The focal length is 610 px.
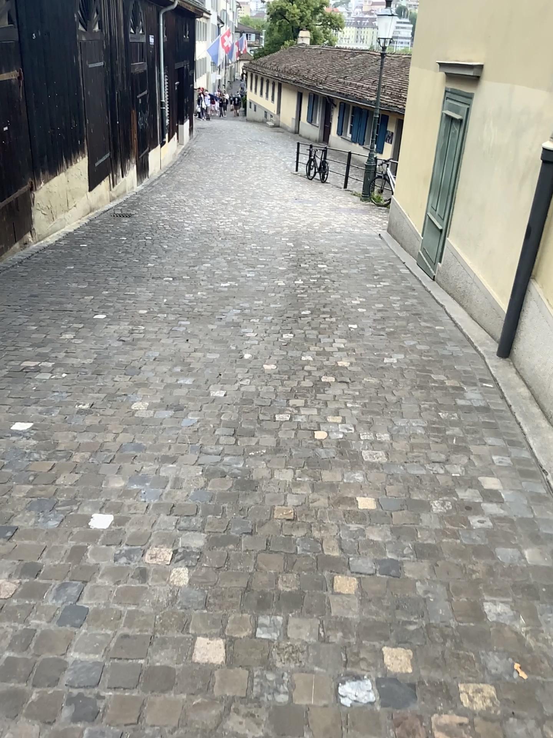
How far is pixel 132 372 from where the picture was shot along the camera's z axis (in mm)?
3895

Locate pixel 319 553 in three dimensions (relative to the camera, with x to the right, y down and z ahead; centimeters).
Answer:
(16, 70, 222)

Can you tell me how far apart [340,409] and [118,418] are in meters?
1.21

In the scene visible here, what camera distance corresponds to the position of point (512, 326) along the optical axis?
13.9ft

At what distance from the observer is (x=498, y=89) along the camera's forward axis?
484 centimetres

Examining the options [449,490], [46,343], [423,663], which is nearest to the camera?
[423,663]

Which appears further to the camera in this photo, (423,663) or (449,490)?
(449,490)

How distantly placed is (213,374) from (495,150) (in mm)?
2923

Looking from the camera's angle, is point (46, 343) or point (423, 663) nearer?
point (423, 663)

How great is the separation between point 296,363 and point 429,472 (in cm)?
152

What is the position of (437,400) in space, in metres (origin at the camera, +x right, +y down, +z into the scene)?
(0.95, 0.23, 3.60)

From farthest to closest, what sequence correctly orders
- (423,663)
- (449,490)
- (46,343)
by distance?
(46,343) → (449,490) → (423,663)

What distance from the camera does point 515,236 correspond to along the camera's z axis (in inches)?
174

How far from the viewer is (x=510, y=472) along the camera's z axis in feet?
9.17

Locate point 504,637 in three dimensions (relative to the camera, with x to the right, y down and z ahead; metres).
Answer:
(0.69, 0.83, 1.86)

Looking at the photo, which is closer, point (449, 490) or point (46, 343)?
point (449, 490)

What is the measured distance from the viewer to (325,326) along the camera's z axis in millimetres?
4961

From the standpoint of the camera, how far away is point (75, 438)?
301 centimetres

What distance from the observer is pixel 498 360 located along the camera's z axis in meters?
4.23

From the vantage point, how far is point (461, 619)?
1.92 meters

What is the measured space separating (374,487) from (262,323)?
252 cm

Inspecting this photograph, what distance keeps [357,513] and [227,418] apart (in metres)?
1.06

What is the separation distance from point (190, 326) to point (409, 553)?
3.03m
